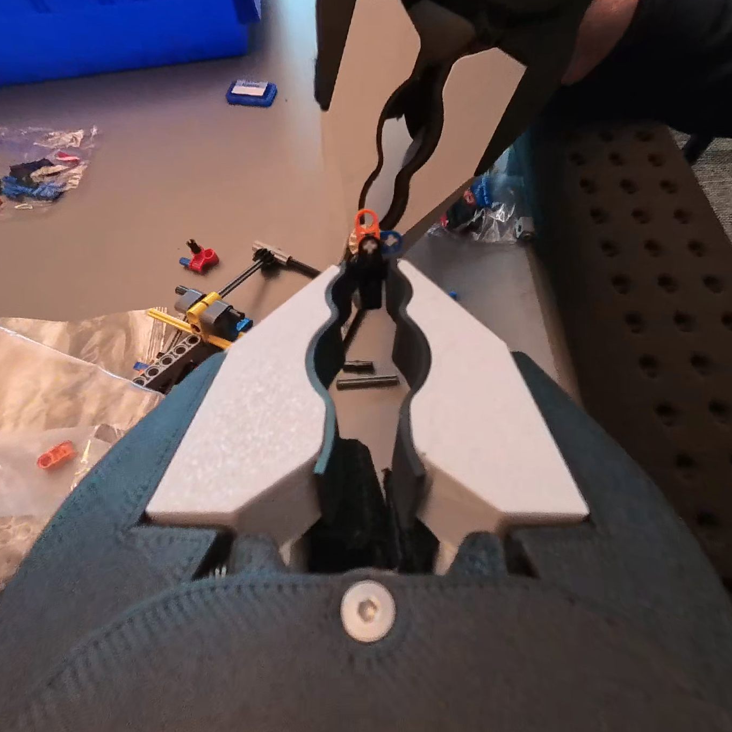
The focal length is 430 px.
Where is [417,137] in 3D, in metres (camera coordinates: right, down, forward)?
(0.023, -0.102, 0.180)

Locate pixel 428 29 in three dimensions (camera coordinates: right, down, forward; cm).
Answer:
(2.3, -12.4, 14.4)

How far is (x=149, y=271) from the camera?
0.858 feet

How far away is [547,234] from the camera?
234mm

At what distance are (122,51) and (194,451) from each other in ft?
1.295

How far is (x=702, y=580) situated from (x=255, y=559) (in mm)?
58

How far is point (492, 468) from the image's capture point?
0.072m

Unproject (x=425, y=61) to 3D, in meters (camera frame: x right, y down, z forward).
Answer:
(0.023, -0.117, 0.151)

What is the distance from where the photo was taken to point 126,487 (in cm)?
7.0

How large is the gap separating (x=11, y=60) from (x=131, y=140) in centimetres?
12.8

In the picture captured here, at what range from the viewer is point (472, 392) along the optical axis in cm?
8.5

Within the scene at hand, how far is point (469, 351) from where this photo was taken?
0.310 ft

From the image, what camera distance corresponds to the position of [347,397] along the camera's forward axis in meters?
0.226

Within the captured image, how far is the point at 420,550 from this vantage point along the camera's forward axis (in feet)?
0.633

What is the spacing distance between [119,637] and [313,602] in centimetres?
2.1

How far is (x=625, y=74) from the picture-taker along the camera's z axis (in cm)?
23.8
